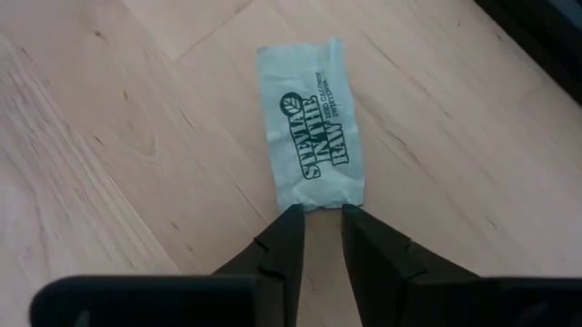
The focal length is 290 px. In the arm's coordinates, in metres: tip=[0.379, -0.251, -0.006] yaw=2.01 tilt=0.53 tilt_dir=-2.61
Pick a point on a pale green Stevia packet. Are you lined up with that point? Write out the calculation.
Pale green Stevia packet: pixel (306, 95)
Spot straight below the gripper: (321, 215)
Offset right in the image ≈ -0.005 m
Offset up in the image ≈ 0.044 m
Image right, in the arm's axes = (cos(yaw), sin(yaw)) = (cos(2.01), sin(2.01)) = (-0.425, 0.905)
Image up, in the arm's axes = (-sin(yaw), cos(yaw)) = (-0.905, -0.425)
Move = offset right * image right + offset up * image up = -0.005 * (-0.425, 0.905) + 0.044 * (-0.905, -0.425) = (-0.038, -0.023) m
Target = tip + move = (0.379, -0.251) + (-0.038, -0.023) = (0.341, -0.274) m
Length of the move = sqrt((-0.038)^2 + (-0.023)^2) = 0.044 m
Lined up (within 0.02 m)? 0.044 >= 0.02, so no
